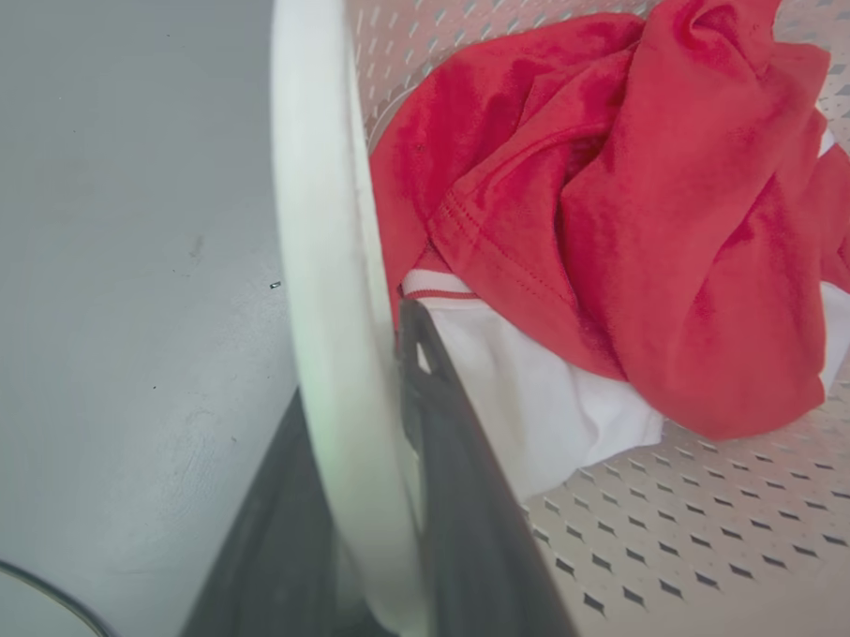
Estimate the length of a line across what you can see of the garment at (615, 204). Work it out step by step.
Physical size: about 16.6 cm
Endpoints: (572, 19), (665, 415)
Size in the image = sqrt((665 - 572)^2 + (415 - 19)^2) = 407 px
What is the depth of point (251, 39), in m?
0.216
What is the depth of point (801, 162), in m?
0.174
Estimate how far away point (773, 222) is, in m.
0.170
